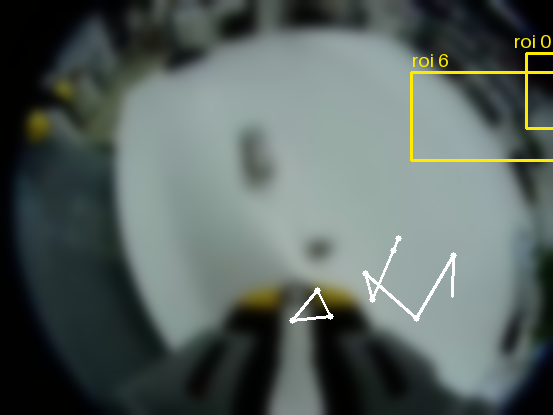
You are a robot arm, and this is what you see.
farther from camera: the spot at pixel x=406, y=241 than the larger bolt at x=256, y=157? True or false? True
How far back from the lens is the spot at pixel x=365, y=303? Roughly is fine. 0.16 m
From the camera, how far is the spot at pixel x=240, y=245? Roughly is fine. 0.17 m
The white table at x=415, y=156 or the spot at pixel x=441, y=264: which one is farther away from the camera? The white table at x=415, y=156
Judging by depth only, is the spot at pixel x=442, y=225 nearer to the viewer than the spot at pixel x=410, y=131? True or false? True
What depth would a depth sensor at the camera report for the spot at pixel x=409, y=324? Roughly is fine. 0.15 m
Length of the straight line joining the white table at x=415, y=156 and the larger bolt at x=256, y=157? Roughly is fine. 0.24 m
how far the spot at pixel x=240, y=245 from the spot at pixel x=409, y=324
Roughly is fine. 0.22 m
